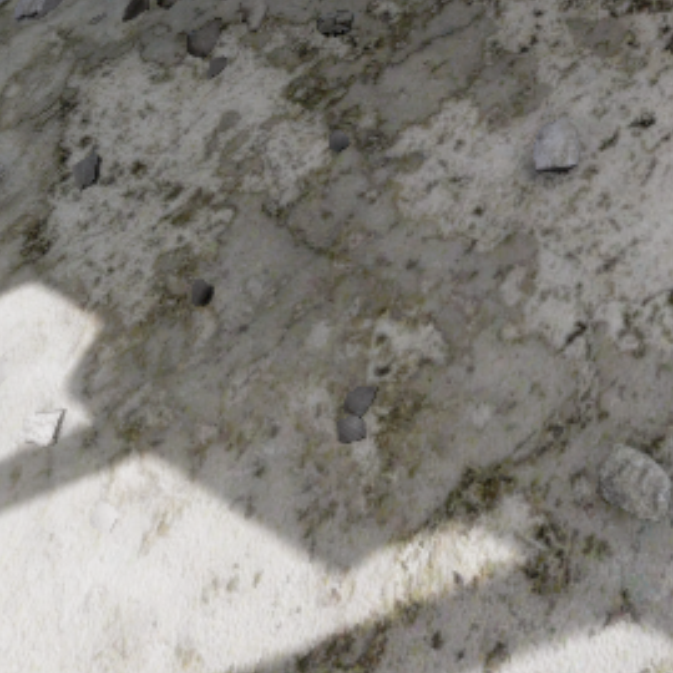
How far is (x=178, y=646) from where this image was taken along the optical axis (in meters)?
2.66

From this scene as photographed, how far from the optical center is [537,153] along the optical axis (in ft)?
8.38

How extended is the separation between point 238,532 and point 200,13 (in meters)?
2.35

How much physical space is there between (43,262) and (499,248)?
6.43 feet

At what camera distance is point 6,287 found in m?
3.61

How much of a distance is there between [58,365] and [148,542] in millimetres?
834

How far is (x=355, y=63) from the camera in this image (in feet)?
10.3

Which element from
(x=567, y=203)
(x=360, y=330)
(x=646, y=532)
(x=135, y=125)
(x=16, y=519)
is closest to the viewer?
(x=646, y=532)

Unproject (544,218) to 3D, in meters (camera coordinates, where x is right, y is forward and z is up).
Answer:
(0.67, 2.50, 0.38)

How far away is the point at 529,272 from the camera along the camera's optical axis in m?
2.47

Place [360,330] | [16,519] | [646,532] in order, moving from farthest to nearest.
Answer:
[16,519] > [360,330] > [646,532]

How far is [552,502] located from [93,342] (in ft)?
6.03

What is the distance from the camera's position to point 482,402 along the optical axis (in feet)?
7.93

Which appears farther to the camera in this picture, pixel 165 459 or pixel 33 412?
pixel 33 412

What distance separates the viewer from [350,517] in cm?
252

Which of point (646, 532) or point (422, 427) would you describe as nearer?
point (646, 532)

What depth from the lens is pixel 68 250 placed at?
3522mm

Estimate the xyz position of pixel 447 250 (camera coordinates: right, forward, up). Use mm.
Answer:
(373, 2643, 290)

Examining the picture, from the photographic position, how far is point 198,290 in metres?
3.09

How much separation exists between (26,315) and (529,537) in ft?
7.25

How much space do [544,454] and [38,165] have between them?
8.81 feet

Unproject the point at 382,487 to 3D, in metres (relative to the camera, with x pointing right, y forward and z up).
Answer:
(0.16, 2.49, -0.41)

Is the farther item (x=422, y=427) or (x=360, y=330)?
(x=360, y=330)
